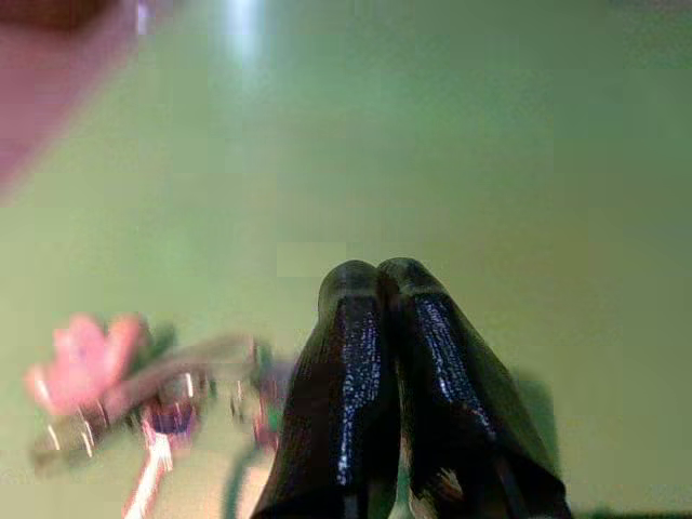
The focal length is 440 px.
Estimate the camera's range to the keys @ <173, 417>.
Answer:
Close to 158 millimeters.
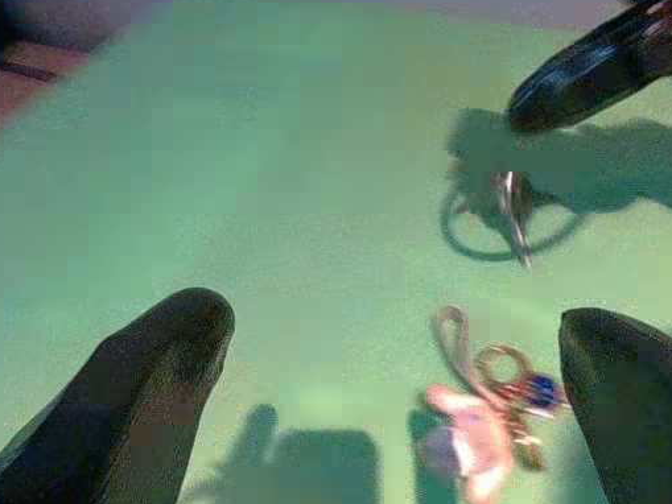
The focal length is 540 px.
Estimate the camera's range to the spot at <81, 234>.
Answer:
Close to 375 millimeters.
